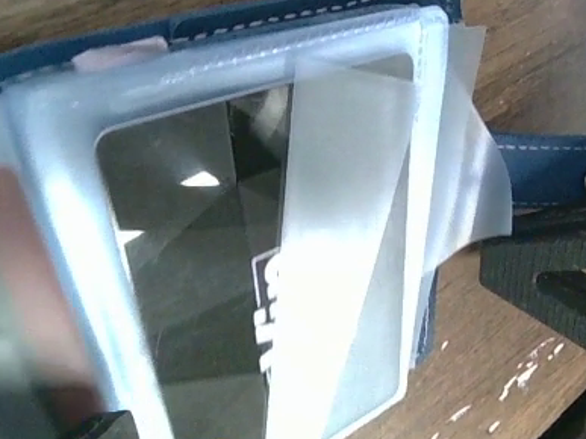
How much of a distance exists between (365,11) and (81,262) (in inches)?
2.31

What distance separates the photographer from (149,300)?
0.298 feet

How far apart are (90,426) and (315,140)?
0.05m

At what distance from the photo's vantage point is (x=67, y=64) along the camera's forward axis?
3.08 inches

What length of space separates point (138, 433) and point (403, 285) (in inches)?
2.31

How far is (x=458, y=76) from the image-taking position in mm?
110

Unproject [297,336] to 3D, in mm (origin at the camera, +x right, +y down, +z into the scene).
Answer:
(1, 22, 113)

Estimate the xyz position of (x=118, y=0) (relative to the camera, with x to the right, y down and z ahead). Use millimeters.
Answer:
(-23, -29, 82)

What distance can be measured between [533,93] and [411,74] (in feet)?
0.20

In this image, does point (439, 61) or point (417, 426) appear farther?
point (417, 426)

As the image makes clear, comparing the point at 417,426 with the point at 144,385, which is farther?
the point at 417,426

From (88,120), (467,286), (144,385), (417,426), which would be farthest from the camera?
(417,426)

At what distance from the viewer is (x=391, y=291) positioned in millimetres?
123

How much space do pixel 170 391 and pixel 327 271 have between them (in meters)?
0.03

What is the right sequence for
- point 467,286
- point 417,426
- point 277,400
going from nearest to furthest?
point 277,400
point 467,286
point 417,426

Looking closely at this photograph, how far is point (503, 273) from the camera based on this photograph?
0.15 metres

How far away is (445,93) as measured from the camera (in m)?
0.11

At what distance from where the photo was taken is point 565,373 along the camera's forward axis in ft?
0.82

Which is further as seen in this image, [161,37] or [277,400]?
[277,400]

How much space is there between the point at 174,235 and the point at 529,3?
96 millimetres

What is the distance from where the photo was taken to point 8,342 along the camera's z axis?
8.2cm

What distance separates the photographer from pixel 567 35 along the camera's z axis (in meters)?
0.14

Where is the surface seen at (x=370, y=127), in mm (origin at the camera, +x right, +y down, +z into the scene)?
(13, -16, 100)
